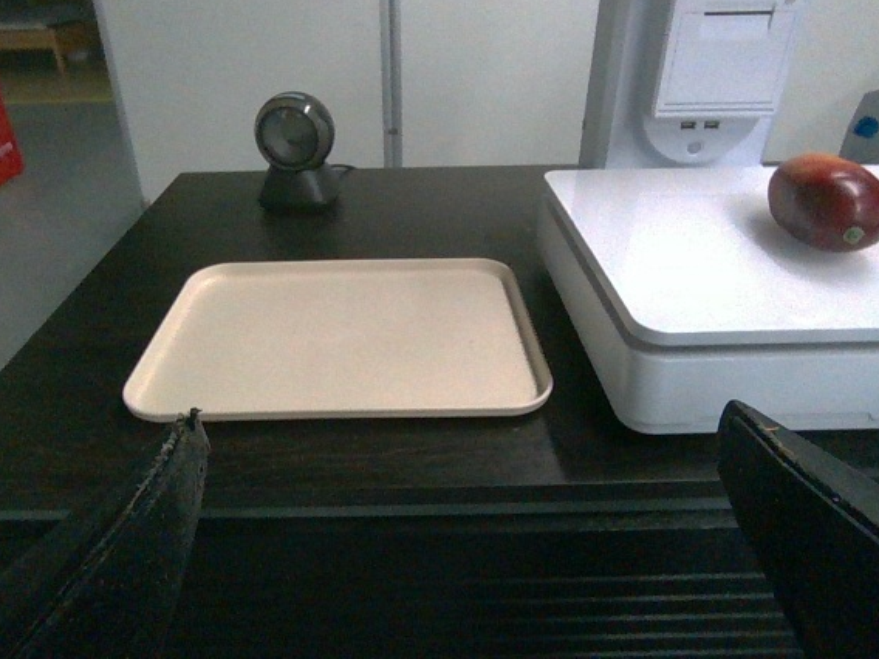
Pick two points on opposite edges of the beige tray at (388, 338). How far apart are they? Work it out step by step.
Physical size: about 30.3 cm
Edges: (151, 342), (535, 336)
Size in the image = sqrt((535 - 151)^2 + (342 - 336)^2) = 384 px
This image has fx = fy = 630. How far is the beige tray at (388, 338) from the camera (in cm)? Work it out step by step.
Distance from the camera = focal length * physical size / size in the image = 630 * 30.3 / 384 = 49.7 cm
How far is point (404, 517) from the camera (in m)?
0.38
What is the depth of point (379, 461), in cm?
39.3
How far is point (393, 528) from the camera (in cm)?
38.4
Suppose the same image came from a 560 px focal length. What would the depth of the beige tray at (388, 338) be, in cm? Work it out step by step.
Distance from the camera = focal length * physical size / size in the image = 560 * 30.3 / 384 = 44.2 cm
